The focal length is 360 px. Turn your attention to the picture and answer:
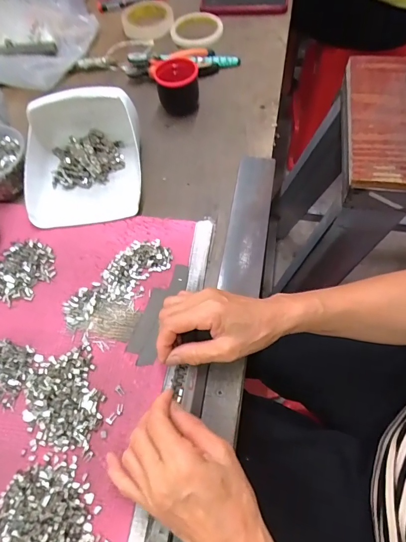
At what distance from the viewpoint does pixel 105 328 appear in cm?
40.3

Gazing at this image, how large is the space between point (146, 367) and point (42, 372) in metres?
0.11

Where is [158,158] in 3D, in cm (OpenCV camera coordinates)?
(-6.3, -16.0, 51.7)

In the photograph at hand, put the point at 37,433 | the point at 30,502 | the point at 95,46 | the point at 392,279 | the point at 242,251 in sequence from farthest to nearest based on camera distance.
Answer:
the point at 95,46 > the point at 242,251 > the point at 392,279 > the point at 37,433 > the point at 30,502

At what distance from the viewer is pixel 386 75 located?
643mm

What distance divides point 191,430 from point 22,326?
0.764ft

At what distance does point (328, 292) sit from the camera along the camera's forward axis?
38.5cm

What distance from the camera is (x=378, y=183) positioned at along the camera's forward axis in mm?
534

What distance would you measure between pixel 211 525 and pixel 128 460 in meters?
0.08

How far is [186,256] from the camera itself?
436 millimetres

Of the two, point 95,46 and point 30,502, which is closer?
point 30,502

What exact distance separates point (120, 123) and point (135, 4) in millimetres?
387

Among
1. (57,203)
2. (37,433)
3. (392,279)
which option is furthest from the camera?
(57,203)

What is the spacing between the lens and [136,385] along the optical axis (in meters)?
0.37

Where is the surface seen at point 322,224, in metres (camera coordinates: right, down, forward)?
(0.219, -0.084, 0.667)

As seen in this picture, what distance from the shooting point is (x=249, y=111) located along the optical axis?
566 millimetres

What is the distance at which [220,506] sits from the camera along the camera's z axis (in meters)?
0.26

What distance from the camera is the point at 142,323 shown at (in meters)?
0.40

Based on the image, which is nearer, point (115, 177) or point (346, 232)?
point (115, 177)

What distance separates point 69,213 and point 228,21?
504 mm

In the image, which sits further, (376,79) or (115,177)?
(376,79)

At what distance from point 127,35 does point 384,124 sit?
1.630 ft

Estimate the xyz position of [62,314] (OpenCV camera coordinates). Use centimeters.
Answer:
(-16.0, 5.0, 41.4)
